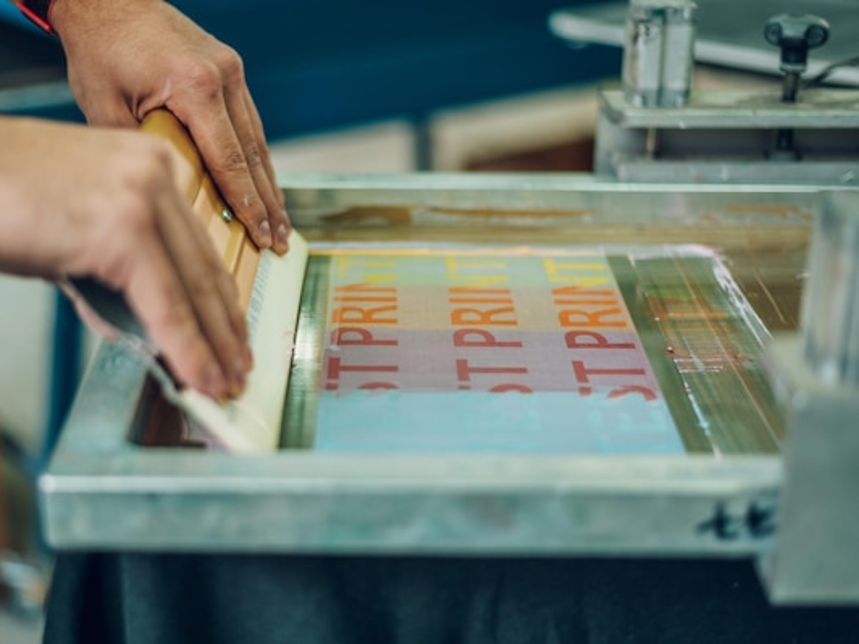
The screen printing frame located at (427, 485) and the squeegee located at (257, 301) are 0.3 meters apart.
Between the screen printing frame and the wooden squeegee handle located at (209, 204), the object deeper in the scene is the wooden squeegee handle.
